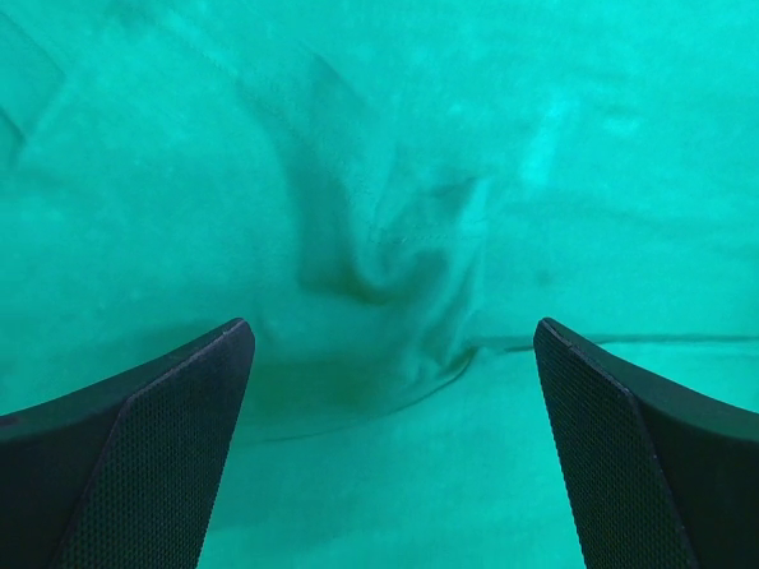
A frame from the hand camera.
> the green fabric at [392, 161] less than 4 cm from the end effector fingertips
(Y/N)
N
